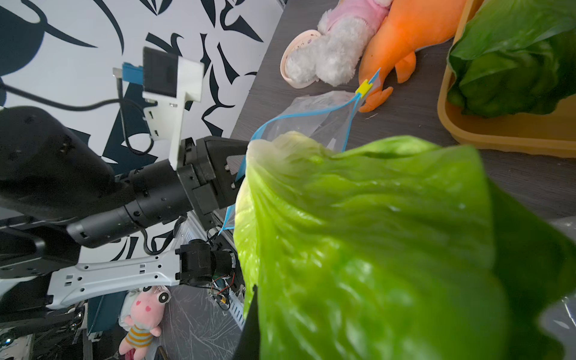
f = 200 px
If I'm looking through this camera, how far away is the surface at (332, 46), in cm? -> roughly 33 cm
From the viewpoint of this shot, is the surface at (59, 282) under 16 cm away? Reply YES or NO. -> NO
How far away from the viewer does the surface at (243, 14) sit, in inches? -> roughly 25 in
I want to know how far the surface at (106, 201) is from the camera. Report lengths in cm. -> roughly 17 cm
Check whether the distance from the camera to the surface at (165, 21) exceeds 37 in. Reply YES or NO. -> NO
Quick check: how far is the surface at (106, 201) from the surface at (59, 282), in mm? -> roughly 312 mm
